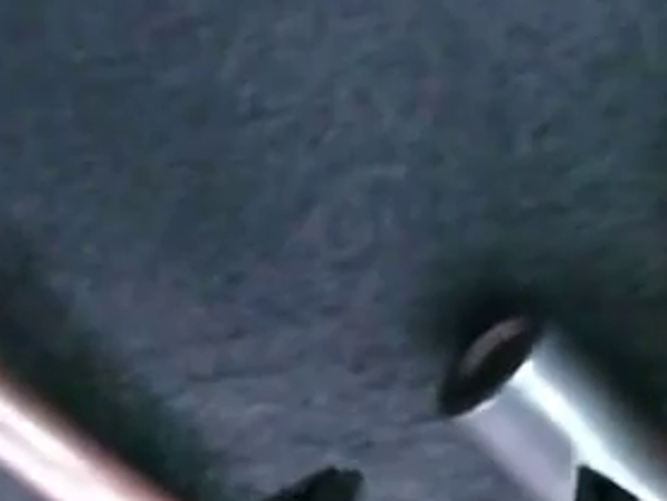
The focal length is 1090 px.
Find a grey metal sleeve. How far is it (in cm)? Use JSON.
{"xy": [521, 391], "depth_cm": 15.6}
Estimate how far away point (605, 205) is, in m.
0.153
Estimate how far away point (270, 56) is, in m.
0.139
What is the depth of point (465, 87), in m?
0.144
